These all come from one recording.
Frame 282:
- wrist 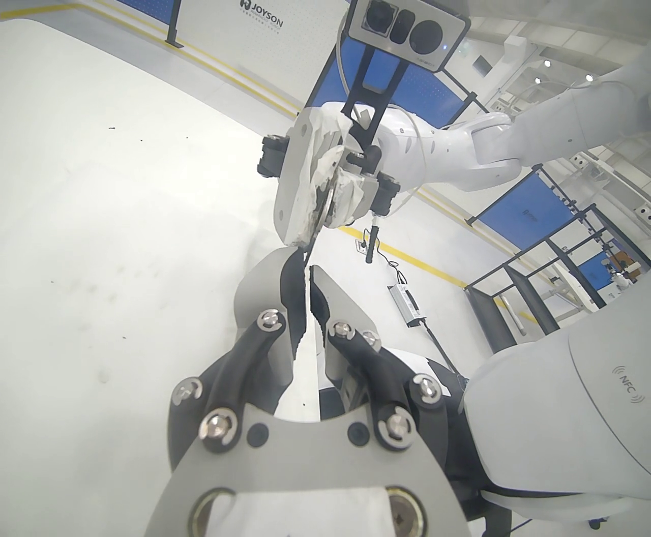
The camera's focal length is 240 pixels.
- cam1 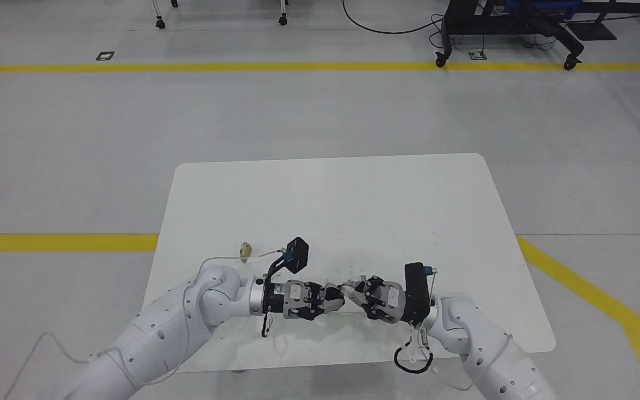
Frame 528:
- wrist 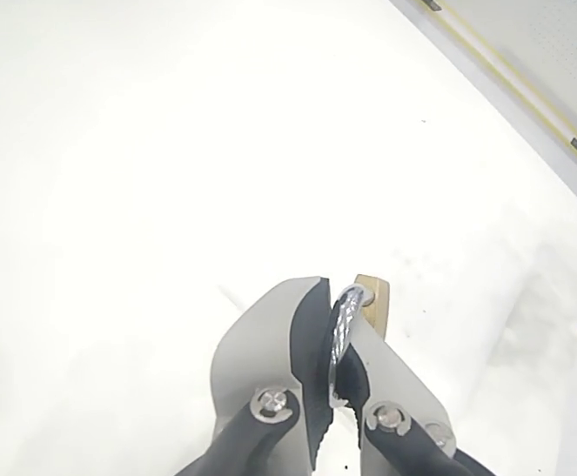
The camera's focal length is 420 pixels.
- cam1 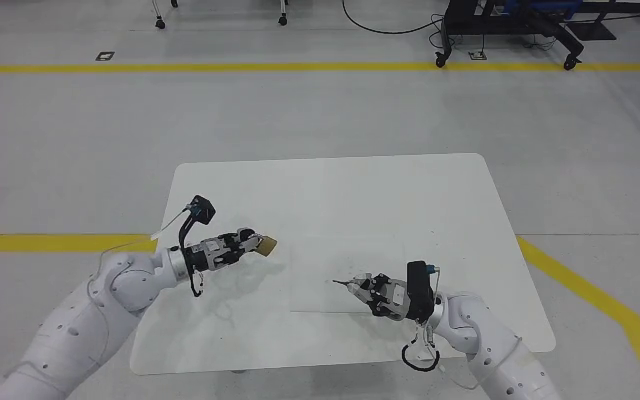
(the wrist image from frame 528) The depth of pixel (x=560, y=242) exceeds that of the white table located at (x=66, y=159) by 0.8 ft.
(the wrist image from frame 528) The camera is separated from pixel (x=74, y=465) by 0.6 ft.
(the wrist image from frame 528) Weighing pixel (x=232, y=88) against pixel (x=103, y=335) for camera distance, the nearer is pixel (x=103, y=335).
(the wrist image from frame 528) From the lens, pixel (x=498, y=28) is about 9.6 ft away.
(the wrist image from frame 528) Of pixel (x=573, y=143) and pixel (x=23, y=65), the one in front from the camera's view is pixel (x=23, y=65).
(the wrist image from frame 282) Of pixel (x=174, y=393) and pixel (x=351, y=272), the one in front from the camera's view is pixel (x=174, y=393).
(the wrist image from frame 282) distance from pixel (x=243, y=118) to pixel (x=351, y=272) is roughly 5.9 ft
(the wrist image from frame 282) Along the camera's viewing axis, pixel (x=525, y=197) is 11.7 ft out.
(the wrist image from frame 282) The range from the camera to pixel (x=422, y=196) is 11.1 ft.
